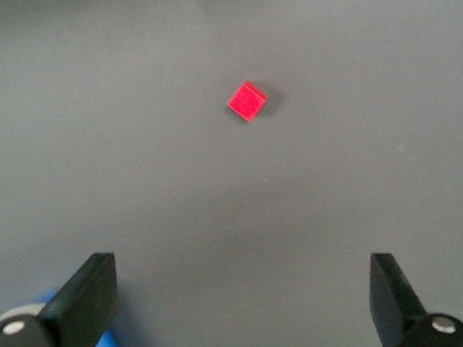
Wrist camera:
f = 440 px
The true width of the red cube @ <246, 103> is 3.9 cm.
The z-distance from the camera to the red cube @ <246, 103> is 58.4 cm.
